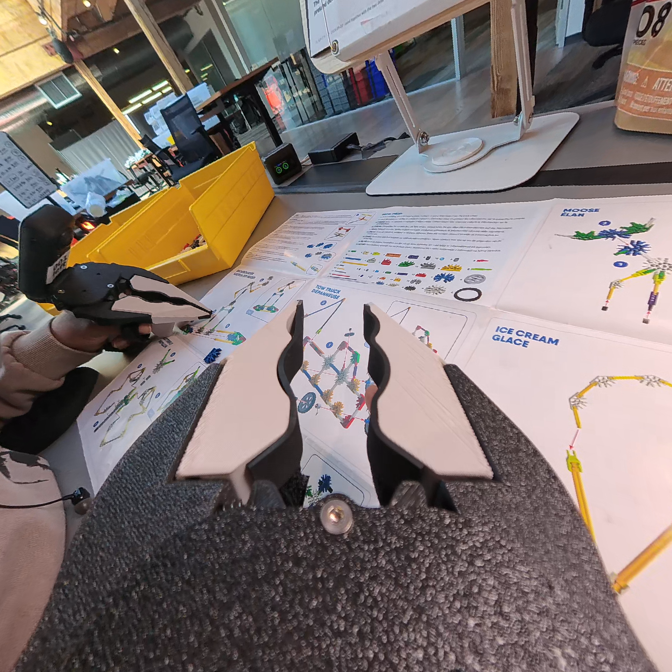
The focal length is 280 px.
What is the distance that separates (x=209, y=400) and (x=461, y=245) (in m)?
0.261

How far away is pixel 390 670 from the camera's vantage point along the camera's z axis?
0.037 meters

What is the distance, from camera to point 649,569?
0.103 meters

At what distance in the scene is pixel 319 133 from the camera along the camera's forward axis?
4.134m

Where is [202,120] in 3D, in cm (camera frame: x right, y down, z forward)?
(-155.4, -251.1, 328.0)

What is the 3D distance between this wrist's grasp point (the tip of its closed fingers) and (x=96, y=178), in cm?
314.6

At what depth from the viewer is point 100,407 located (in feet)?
1.106

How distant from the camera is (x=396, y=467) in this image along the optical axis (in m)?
0.069

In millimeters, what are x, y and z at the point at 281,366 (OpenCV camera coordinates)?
(-18, 10, 94)

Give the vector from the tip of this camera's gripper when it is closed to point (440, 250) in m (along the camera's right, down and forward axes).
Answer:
(0.101, -0.069, 0.120)

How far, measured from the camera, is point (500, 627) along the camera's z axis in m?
0.040

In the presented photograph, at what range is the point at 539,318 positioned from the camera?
0.607 feet

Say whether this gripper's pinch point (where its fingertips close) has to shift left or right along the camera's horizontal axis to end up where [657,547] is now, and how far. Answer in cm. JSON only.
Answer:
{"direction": "right", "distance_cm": 12.0}

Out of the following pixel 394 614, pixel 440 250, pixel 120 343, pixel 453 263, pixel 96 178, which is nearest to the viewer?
pixel 394 614

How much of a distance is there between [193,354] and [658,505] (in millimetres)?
370

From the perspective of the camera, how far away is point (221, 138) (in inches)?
142.95

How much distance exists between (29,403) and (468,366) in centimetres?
49.9

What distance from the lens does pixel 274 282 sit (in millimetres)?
362

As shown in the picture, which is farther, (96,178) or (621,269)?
(96,178)

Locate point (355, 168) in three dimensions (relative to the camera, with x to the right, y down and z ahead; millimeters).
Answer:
(36, -312, 525)

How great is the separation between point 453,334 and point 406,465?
0.519 feet

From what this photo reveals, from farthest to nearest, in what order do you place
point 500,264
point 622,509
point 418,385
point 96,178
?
point 96,178 > point 500,264 > point 622,509 > point 418,385

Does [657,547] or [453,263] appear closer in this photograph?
[657,547]

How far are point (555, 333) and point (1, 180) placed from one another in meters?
2.688

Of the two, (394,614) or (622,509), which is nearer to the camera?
(394,614)

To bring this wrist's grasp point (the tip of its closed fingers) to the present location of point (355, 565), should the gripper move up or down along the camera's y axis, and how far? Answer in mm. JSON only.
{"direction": "down", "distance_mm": 52}

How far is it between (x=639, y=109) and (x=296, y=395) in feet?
1.307
